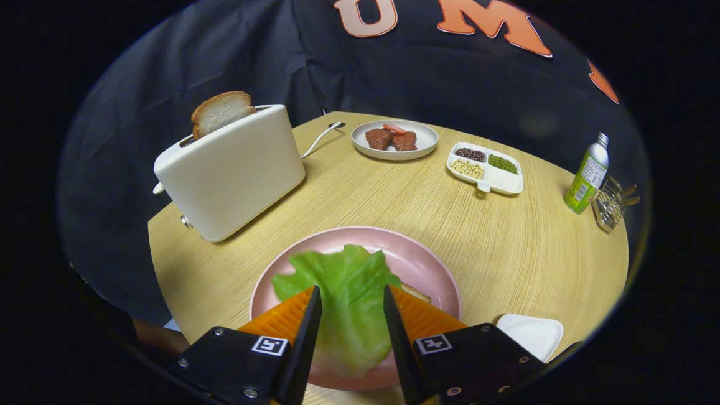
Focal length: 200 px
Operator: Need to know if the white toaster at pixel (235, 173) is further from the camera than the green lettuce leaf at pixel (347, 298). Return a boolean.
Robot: true
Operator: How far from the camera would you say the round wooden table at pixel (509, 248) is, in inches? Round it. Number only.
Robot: 8
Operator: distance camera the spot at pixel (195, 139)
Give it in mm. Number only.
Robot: 185
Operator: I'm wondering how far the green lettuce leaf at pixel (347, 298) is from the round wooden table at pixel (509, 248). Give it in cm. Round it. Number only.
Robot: 22
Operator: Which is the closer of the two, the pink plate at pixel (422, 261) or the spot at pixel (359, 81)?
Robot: pink plate at pixel (422, 261)
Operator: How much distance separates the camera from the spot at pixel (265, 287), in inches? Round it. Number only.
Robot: 7
